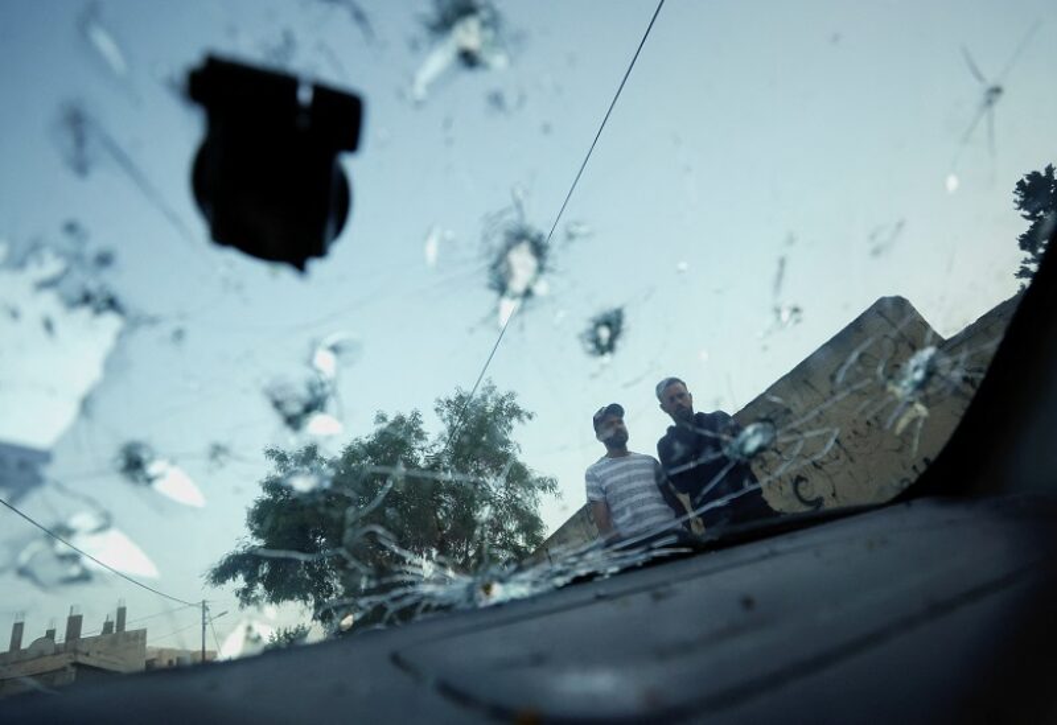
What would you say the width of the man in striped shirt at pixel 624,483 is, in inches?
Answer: About 16.5 in.
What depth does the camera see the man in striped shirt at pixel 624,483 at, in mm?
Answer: About 3097 mm.
